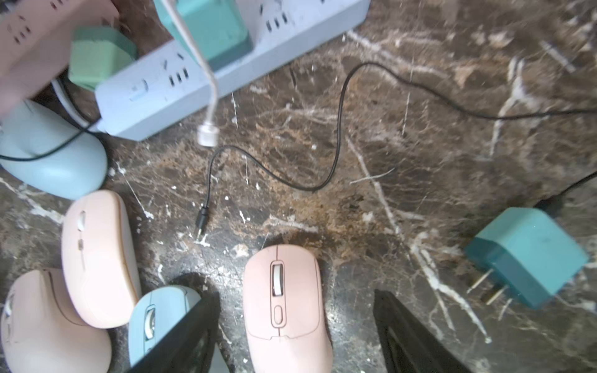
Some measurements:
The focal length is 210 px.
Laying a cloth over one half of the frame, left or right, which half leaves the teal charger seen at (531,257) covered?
right
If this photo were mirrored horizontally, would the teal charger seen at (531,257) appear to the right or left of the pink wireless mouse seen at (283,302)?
left
